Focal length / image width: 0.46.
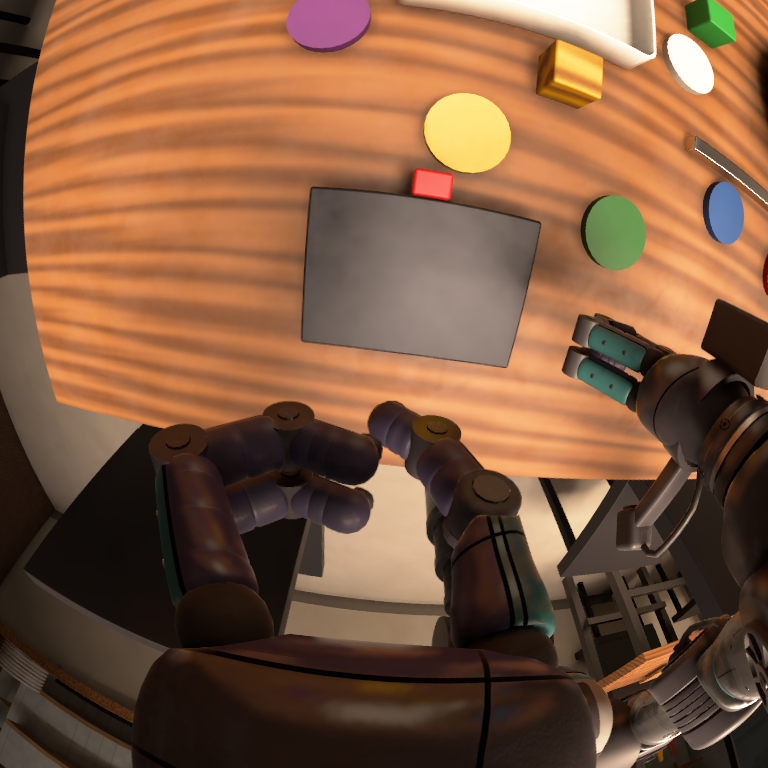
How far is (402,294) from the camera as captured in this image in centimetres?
21.0

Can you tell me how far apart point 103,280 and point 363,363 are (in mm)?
247

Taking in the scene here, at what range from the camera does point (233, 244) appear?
8.86 inches

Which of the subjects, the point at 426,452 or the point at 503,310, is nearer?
the point at 426,452

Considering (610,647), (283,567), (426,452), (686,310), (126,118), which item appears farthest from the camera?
(610,647)

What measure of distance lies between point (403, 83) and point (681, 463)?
25.4 centimetres

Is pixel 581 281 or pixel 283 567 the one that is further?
pixel 283 567

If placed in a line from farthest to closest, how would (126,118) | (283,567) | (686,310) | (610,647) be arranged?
1. (610,647)
2. (283,567)
3. (686,310)
4. (126,118)

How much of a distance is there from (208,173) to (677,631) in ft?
10.058

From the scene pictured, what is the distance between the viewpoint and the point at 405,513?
54.40 inches

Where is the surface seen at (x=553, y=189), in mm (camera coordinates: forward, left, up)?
(198, -116, 133)

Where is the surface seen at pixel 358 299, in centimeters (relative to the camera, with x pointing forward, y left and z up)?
(21.2, 1.6, 5.2)

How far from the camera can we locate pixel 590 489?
1308 millimetres

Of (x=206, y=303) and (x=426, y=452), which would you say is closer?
(x=426, y=452)

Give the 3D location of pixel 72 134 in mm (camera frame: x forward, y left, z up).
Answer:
(169, 277, 221)

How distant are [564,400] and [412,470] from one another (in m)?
0.239

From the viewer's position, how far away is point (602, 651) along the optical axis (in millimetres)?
1219

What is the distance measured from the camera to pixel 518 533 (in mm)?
55

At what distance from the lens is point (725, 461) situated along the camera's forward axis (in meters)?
0.071

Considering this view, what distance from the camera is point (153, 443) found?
5.3cm

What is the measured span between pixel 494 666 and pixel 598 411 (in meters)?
0.307

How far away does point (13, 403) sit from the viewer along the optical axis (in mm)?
1266

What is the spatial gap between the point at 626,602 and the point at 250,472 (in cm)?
179.4
